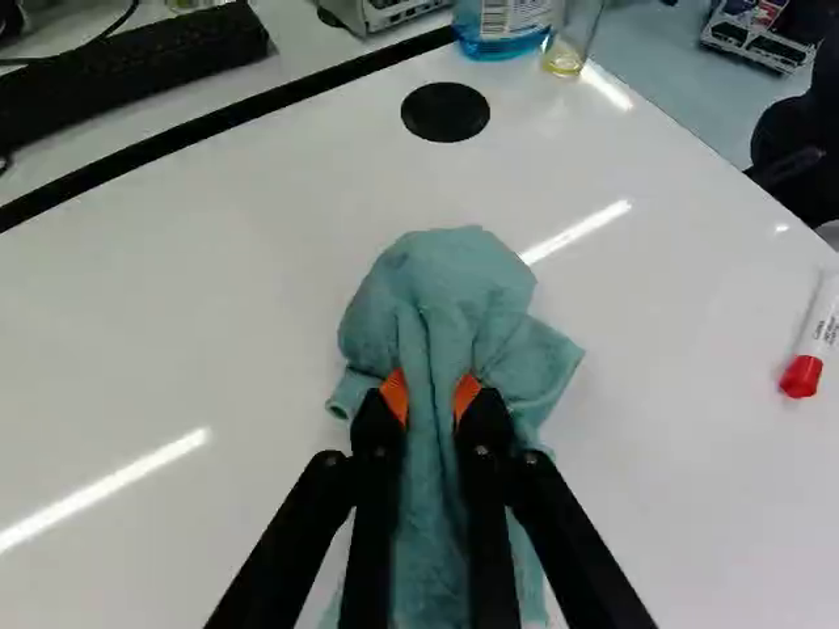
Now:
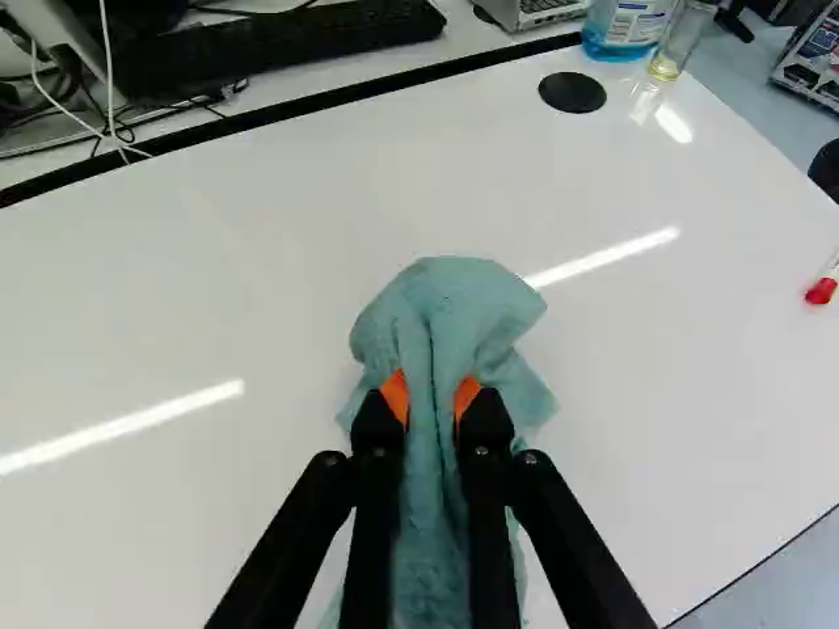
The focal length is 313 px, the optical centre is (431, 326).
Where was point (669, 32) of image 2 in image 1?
[563, 10]
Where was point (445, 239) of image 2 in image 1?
[261, 375]
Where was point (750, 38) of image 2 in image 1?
[673, 1]
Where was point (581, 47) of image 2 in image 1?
[456, 46]
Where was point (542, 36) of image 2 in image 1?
[404, 36]
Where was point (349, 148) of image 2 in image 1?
[131, 241]
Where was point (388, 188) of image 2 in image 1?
[182, 298]
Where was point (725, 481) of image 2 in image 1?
out of view
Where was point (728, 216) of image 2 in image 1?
[664, 269]
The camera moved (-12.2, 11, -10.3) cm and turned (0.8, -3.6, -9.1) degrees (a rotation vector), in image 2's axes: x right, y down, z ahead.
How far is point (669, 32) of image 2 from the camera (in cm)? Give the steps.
Match in image 1: (563, 10)
Lens distortion: too large to triangulate
Depth by eye: about 39.7 cm
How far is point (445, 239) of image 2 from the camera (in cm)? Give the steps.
Match in image 1: (261, 375)
Lens distortion: small
Without the rotation = (261, 375) rotated by (-0.8, 3.6, 9.1) degrees = (280, 353)
Disparity in x = 280 - 445 = -165 px
Pixels from centre = 280 - 431 = -151 px
Depth = (focal length * move right - pixels from centre * move ahead) / disparity = (313 * (-12.2) - (-151) * (-10.3)) / (-165) = (-3818.6 - 1555.3) / (-165) = -5373.9 / (-165) = 32.6 cm
